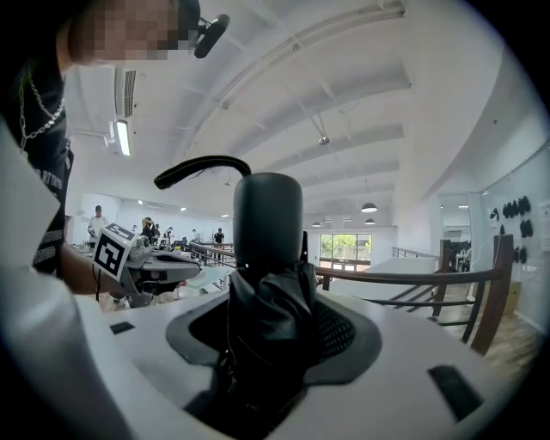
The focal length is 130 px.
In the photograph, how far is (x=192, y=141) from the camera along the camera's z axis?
2.293 meters

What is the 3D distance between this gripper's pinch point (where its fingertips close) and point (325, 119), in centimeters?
313.9

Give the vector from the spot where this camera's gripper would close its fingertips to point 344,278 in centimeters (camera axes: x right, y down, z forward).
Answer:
(58.1, 40.9, 85.4)

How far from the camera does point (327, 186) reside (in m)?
5.128

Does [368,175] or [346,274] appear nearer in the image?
[346,274]

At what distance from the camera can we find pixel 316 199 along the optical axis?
6063 mm

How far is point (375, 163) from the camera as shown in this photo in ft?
10.792

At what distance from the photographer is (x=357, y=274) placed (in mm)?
905

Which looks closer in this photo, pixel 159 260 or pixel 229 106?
pixel 159 260

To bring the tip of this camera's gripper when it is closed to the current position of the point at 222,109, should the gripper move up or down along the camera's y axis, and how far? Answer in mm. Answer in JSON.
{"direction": "up", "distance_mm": 1935}

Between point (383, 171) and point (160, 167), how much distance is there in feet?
23.382

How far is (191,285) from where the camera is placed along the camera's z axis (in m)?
1.088

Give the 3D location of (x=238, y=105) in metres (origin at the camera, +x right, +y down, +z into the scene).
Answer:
(-0.642, -2.051, 1.768)

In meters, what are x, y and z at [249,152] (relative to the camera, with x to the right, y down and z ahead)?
(-0.696, -1.903, 3.241)

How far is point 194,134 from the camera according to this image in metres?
2.137

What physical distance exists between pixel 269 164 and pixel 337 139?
221.8 cm

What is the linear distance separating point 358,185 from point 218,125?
5.165 m

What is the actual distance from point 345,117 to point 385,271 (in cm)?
295.7

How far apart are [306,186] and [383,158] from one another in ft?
9.526

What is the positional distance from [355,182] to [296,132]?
3.236 meters

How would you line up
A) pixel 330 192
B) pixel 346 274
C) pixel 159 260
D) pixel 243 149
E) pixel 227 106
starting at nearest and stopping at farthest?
pixel 159 260
pixel 346 274
pixel 227 106
pixel 243 149
pixel 330 192

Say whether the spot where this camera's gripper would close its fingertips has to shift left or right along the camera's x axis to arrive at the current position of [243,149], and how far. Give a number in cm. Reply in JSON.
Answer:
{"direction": "left", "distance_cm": 81.1}

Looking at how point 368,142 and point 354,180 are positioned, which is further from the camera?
point 354,180

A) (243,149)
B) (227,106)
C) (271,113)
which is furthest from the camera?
(243,149)

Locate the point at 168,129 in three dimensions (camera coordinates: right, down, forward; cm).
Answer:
(-222.7, -195.4, 190.8)

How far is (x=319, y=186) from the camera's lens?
520.4 centimetres

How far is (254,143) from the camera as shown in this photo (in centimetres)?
279.8
